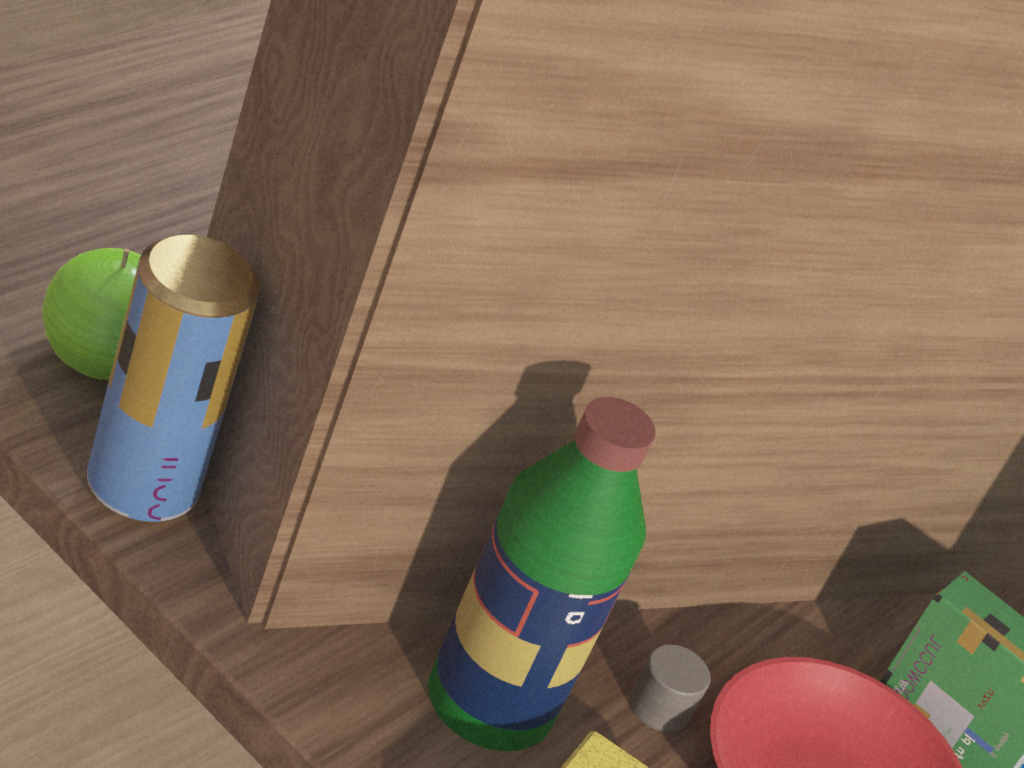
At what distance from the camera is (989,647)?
93.2cm

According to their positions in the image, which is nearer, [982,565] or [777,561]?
[777,561]

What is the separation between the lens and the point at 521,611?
0.843 meters

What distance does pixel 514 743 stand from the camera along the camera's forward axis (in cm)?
89.4

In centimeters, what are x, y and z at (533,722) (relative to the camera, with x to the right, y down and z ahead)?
(0.9, 14.8, 88.8)

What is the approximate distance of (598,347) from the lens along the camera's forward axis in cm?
84.9

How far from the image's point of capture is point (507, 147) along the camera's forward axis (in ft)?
2.477

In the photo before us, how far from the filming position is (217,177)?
115.1 centimetres

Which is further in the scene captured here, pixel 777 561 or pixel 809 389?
pixel 777 561

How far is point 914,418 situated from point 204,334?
1.106 feet

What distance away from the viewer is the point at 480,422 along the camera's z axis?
2.813 ft

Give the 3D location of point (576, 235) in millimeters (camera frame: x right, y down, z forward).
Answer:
(25, -59, 799)

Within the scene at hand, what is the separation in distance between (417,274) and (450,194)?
3.9 cm

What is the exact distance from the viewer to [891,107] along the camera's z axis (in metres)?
0.807

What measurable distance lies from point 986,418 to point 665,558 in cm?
16.9

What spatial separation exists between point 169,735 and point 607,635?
1090 millimetres

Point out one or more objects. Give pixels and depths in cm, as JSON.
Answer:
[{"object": "can", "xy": [171, 377], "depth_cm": 87.1}, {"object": "bottle", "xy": [545, 583], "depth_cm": 83.0}]

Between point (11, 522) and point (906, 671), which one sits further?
point (11, 522)
